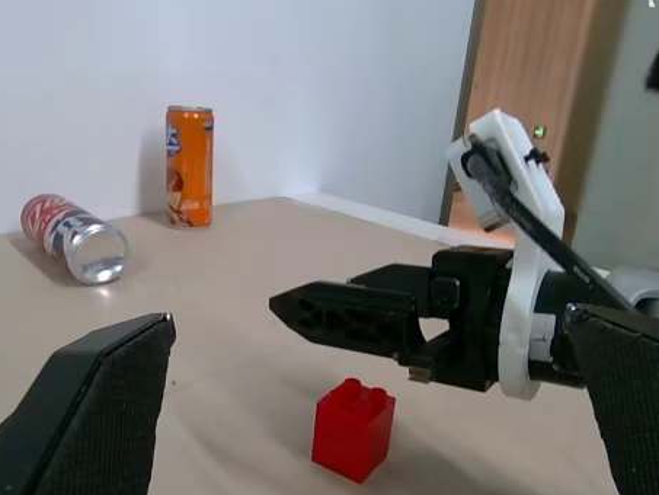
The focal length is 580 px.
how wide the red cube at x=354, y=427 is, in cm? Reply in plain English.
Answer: For the red cube at x=354, y=427, the width is 4.1 cm.
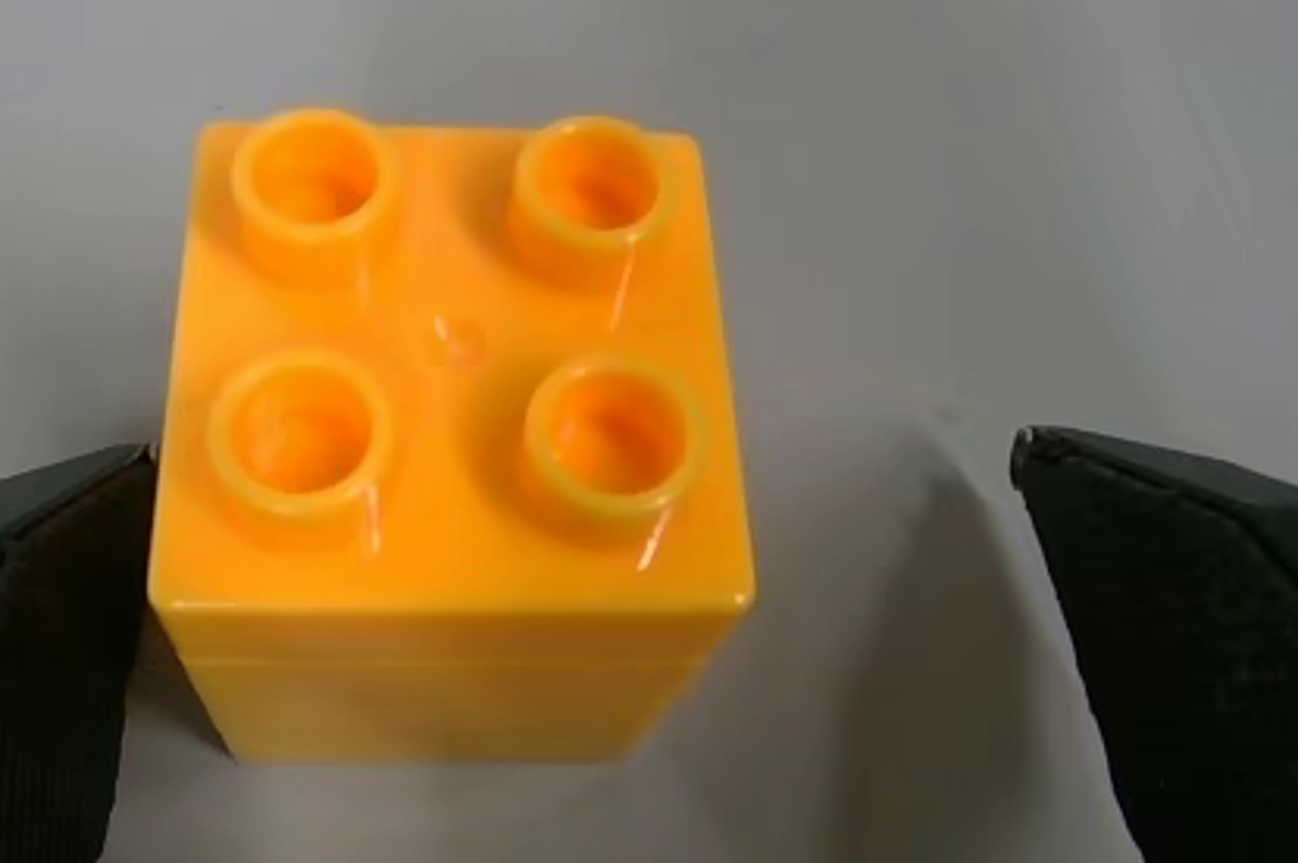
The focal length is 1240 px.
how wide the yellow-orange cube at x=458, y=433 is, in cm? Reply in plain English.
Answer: For the yellow-orange cube at x=458, y=433, the width is 3.5 cm.
